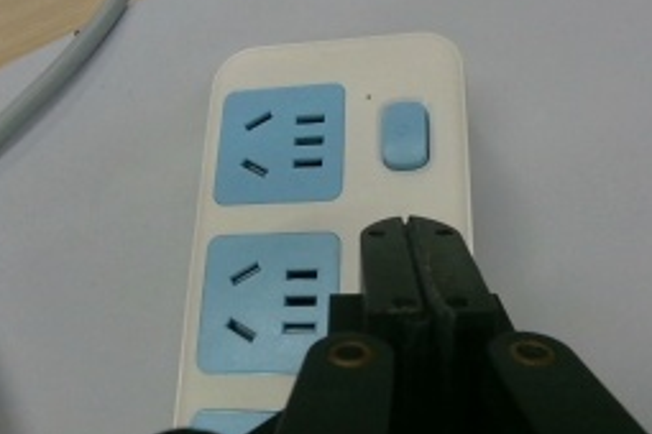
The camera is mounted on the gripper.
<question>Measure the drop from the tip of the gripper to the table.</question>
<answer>0.048 metres</answer>
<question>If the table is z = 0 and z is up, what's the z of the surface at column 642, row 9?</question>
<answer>0.000 metres</answer>
